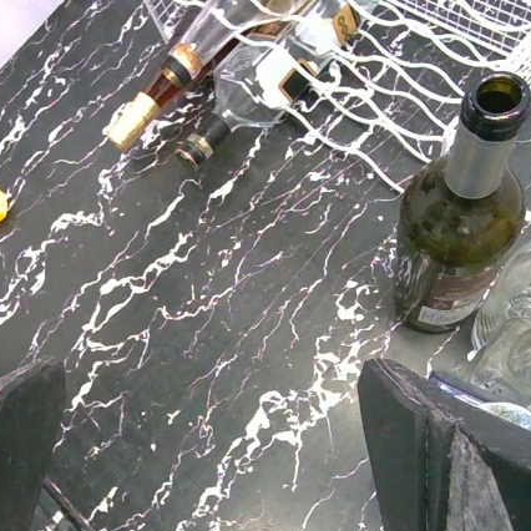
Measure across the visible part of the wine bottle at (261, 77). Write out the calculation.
Actual size ≈ 7.3 cm
Opposite edges: (235, 51), (288, 104)
Size in the image = √((288 - 235)² + (104 - 51)²) = 75 px
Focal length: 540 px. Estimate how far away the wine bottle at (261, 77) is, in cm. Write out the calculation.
Distance = focal length × actual size / size in the image = 540 × 7.3 / 75 = 52.6 cm
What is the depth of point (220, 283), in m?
0.559
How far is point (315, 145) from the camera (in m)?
0.578
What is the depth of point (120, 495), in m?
0.520
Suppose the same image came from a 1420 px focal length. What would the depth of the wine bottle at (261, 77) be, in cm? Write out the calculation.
Distance = focal length × actual size / size in the image = 1420 × 7.3 / 75 = 138.2 cm
